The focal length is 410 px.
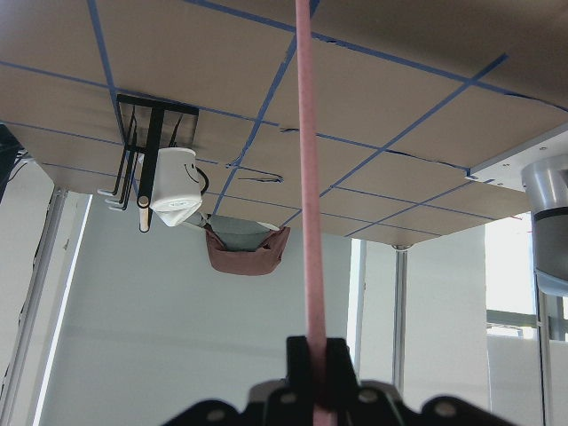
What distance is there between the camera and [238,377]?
2386 mm

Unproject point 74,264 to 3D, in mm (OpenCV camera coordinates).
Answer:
(-1201, 289, 2339)

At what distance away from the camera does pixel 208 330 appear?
2.408 metres

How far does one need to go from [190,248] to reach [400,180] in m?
1.809

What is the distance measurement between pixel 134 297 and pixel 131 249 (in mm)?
278

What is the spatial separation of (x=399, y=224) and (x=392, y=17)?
874 mm

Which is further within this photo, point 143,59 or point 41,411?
point 41,411

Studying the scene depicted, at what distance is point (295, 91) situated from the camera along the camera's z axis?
60.8cm

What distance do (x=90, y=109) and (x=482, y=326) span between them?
268.2 centimetres

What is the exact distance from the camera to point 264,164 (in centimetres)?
89.7

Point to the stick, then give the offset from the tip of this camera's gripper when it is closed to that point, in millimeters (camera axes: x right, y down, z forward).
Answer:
[311, 204], offset (-2, -61, -1)

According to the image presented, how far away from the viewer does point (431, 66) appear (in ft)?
1.706

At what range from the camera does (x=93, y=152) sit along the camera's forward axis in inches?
36.56

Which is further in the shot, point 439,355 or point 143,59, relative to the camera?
point 439,355

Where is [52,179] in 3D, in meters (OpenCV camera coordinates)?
(-0.663, -0.095, 1.172)

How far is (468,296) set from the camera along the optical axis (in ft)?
8.812

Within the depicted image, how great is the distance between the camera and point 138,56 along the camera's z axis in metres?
0.563
